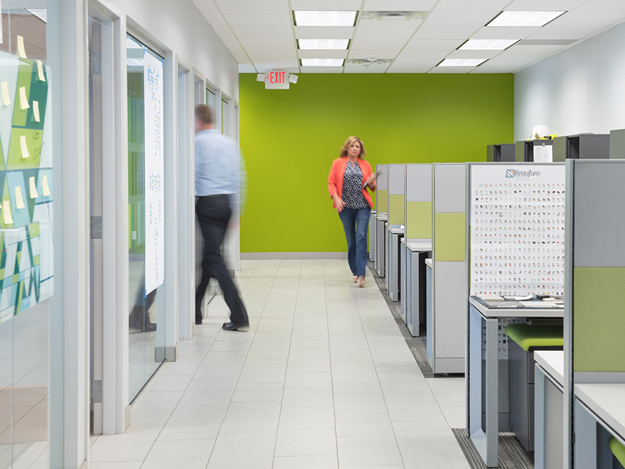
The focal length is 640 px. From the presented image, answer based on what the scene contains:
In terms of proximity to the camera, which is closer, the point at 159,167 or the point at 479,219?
the point at 479,219

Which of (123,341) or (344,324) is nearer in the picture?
(123,341)

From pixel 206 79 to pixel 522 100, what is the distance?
5444 millimetres

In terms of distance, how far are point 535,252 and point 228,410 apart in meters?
1.71

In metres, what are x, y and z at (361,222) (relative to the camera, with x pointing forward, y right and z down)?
(7.08, 0.54, -0.13)

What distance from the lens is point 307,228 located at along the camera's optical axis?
32.3 ft

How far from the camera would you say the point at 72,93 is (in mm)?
2404

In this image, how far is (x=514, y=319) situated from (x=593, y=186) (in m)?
1.27

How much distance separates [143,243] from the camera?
361 cm

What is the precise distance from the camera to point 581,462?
5.39ft

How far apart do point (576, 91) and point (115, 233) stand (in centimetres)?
595

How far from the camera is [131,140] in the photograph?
334 centimetres

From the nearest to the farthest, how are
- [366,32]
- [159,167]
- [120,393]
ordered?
[120,393], [159,167], [366,32]

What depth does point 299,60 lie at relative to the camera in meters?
8.48

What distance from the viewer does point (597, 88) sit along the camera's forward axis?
662 cm

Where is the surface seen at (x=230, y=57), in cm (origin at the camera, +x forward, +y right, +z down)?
(780, -99, -215)

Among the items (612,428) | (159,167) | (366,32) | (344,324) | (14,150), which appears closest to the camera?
(612,428)

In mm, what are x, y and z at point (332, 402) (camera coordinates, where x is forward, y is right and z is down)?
(3464, 106, 902)

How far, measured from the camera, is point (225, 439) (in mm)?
2952

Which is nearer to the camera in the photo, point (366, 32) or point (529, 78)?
point (366, 32)

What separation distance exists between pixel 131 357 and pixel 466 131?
749 centimetres

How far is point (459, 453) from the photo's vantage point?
2.78 m

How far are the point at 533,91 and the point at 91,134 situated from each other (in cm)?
735
